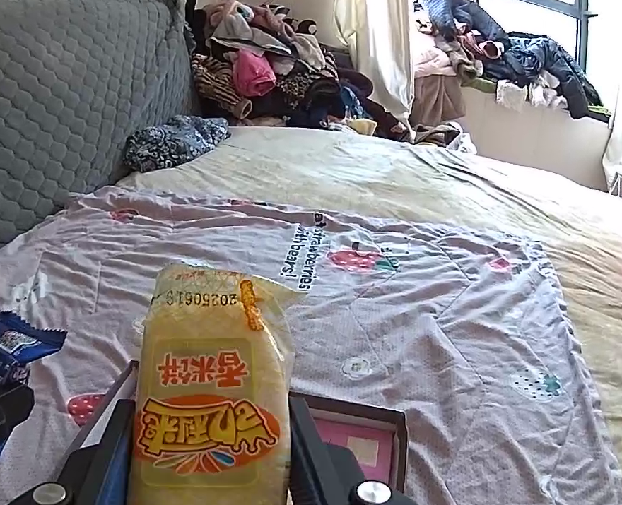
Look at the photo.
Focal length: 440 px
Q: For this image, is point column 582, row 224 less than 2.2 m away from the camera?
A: yes
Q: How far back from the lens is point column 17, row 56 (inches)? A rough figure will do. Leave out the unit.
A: 30
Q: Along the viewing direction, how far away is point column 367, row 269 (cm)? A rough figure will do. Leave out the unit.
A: 69
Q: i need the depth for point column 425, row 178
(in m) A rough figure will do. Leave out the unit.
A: 1.17
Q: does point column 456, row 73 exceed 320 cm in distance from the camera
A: no
